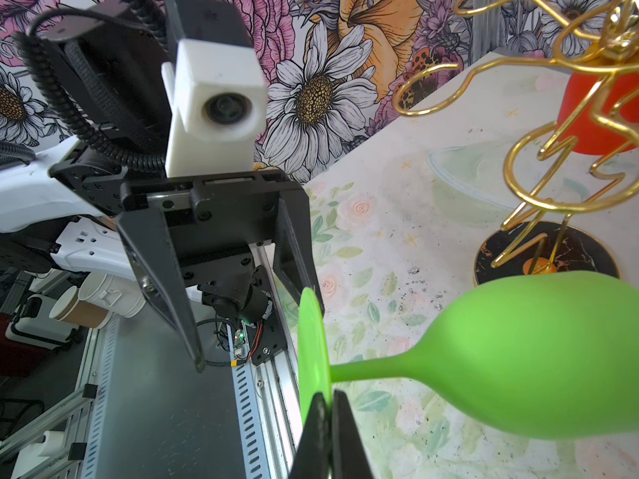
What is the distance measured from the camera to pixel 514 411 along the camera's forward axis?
10.9 cm

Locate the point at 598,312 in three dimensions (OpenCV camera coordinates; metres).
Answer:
(0.125, 0.031, 0.114)

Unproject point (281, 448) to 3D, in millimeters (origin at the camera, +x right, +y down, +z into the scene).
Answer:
(-56, 292, 389)

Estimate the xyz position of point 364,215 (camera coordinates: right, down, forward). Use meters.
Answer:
(0.094, -0.044, 0.557)

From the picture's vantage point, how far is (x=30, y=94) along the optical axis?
19.22 inches

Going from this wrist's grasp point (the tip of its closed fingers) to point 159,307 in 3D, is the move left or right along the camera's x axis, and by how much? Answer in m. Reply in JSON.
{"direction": "left", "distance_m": 0.086}

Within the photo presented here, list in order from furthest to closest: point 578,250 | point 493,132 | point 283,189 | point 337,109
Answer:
1. point 337,109
2. point 493,132
3. point 578,250
4. point 283,189

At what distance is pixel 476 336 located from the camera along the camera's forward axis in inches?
4.48

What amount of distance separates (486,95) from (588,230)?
35.9cm

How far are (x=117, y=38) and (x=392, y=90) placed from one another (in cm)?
66.7

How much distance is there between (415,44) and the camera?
652 millimetres

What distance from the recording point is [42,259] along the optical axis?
368 mm

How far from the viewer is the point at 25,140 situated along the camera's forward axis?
1.703ft

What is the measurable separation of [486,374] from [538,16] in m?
0.77

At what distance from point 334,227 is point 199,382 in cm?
39.1

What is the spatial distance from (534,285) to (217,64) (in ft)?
0.55

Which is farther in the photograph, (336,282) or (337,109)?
(337,109)

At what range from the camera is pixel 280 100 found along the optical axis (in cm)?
62.2

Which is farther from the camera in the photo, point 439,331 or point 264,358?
point 264,358

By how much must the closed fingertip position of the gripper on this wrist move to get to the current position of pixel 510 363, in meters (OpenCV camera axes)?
(0.079, -0.006, 0.017)

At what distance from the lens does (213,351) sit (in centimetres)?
54.5

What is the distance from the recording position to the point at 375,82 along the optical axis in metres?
0.67

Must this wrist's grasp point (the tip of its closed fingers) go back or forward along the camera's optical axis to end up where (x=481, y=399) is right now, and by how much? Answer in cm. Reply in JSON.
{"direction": "forward", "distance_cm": 2.2}

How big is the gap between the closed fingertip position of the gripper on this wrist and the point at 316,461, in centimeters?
3.0

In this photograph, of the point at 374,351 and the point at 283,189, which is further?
the point at 374,351

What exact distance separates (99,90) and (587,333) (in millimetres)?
279

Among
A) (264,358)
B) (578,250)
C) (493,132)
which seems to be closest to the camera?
(578,250)
